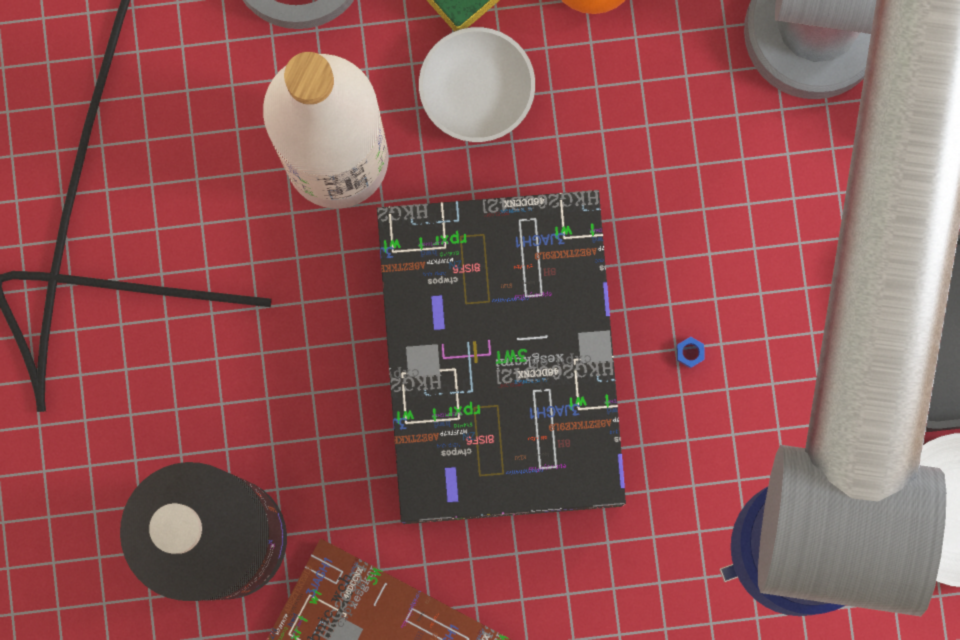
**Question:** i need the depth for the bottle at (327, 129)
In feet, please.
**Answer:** 5 feet from the camera.

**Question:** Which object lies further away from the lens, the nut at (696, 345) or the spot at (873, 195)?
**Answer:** The nut at (696, 345), by depth.

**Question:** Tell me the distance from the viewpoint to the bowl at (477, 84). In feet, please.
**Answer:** Roughly 6 feet from the viewpoint.

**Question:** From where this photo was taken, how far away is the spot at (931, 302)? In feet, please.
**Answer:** Close to 4 feet.

